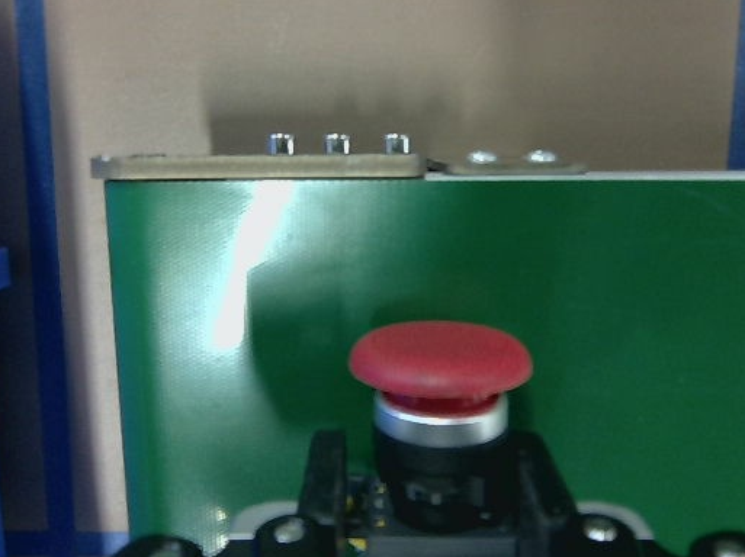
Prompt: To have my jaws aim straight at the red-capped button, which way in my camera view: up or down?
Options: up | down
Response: up

